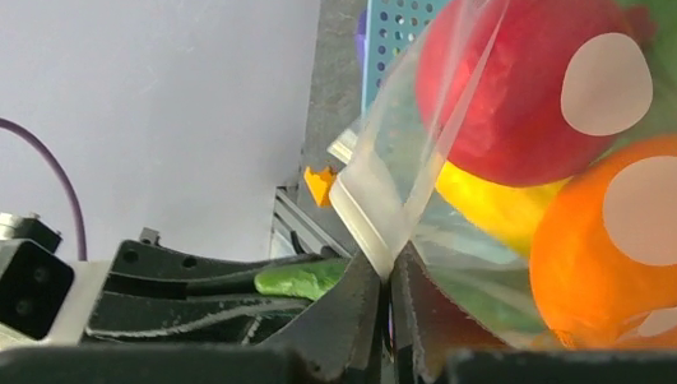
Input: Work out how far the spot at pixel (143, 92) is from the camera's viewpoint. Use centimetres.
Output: The camera is 79.7 centimetres from the spot at pixel (143, 92).
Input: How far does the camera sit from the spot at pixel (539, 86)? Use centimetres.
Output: About 13.8 centimetres from the camera.
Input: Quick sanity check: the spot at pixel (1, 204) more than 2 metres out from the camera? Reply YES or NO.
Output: NO.
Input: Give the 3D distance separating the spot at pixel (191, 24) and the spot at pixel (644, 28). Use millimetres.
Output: Estimated: 743 millimetres.
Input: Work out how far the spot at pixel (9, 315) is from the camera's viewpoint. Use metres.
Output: Somewhere near 0.283 metres.
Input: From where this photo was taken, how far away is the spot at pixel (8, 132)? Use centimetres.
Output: The camera is 74.8 centimetres from the spot at pixel (8, 132).
